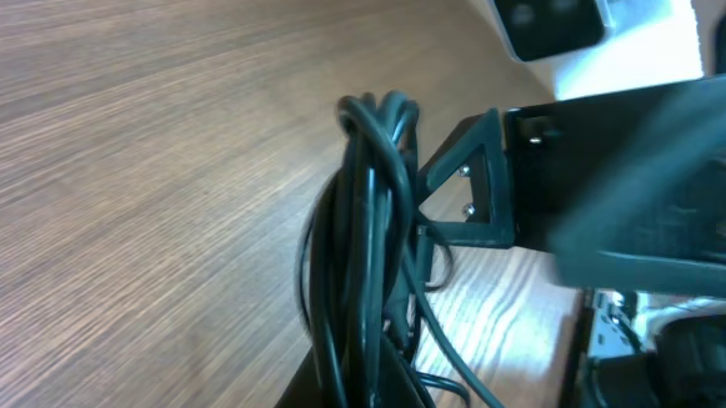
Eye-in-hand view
Q1. is the camera less than 20 inches away from point (24,132)
Write 1 for yes and 0 for no.
A1. 1

Q2. closest to cam between point (9,333) and point (69,126)?
A2. Point (9,333).

Q3. I'd like the distance from the camera to point (436,157). Give it in inches.
A3. About 6.7 inches.

Q4. Find the distance between point (243,58) and the camera. Give it in inches.
A4. About 16.1 inches.

Q5. Between point (395,30) and point (191,87), which is nearer the lens?
A5. Point (191,87).

Q6. distance point (436,157) and point (243,58)
Give it in inches.
A6. About 12.2 inches.

Q7. Measure how far point (395,30) and point (9,333) are from each other. Give it in inches.
A7. About 21.8 inches.

